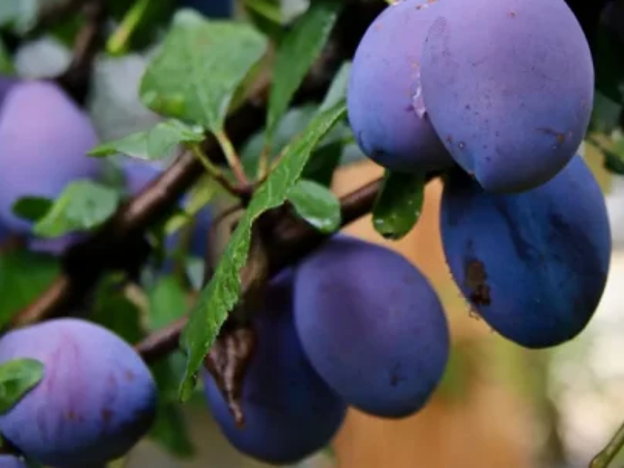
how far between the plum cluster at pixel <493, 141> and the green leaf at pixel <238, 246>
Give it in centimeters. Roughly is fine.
6 cm

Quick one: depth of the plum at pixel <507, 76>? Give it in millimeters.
301 mm

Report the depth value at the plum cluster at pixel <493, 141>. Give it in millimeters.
300 mm

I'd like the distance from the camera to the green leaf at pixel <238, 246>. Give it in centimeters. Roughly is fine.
33 cm

